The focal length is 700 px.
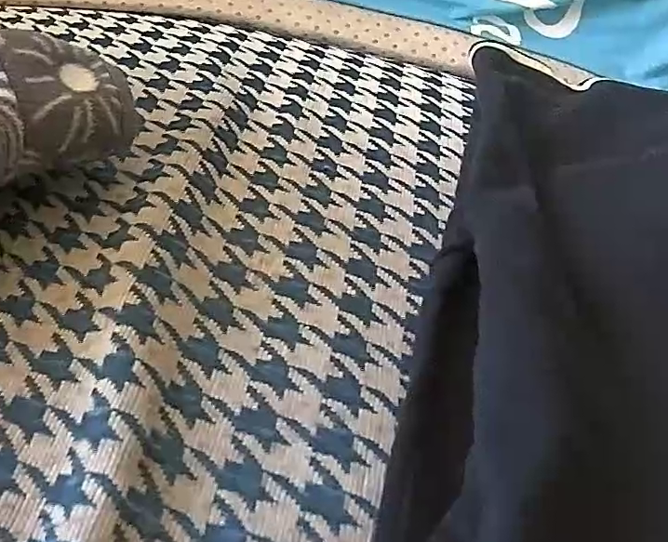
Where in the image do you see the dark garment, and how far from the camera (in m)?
(609,371), 0.254 m

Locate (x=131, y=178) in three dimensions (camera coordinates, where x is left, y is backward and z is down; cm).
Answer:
(8.6, -29.2, -4.3)

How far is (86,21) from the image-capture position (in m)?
0.413

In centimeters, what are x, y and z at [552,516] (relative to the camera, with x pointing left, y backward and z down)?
(-6.8, -19.5, 7.1)

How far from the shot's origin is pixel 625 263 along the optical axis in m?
0.302

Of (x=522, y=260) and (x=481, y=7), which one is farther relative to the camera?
(x=481, y=7)

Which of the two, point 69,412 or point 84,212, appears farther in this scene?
point 84,212

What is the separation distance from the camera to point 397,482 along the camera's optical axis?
0.628ft

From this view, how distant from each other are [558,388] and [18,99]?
22.1cm

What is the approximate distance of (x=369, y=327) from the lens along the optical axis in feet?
0.823

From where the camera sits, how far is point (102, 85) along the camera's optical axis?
0.863ft

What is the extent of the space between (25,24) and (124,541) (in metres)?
0.365

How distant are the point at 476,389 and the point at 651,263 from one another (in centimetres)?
13.4

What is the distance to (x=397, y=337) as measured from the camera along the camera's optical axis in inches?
9.90

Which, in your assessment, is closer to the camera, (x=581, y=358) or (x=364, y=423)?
(x=364, y=423)

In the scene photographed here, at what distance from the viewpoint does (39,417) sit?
0.621 feet

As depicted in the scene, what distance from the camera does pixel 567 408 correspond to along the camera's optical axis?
0.232 meters

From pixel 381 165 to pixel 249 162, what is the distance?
64mm
